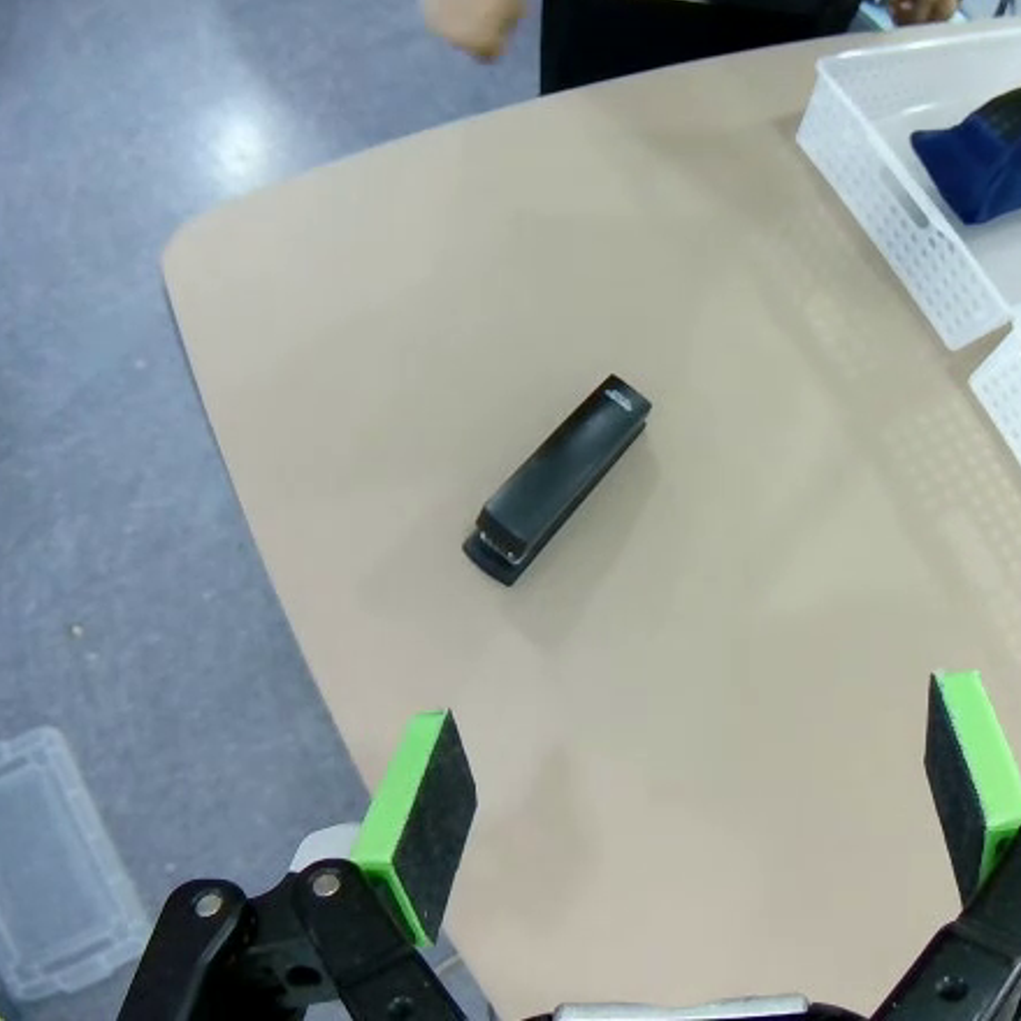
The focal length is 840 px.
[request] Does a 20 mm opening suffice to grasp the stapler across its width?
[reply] nope
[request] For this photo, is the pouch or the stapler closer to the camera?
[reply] the stapler
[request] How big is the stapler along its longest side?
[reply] 120 mm
